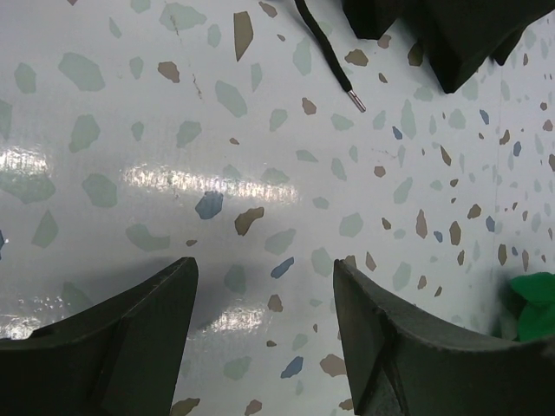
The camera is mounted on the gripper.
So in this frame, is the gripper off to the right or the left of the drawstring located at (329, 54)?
Left
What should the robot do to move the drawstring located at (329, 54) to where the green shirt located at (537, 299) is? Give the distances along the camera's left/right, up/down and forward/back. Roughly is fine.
Right: 176 millimeters, down: 164 millimeters, forward: 69 millimeters
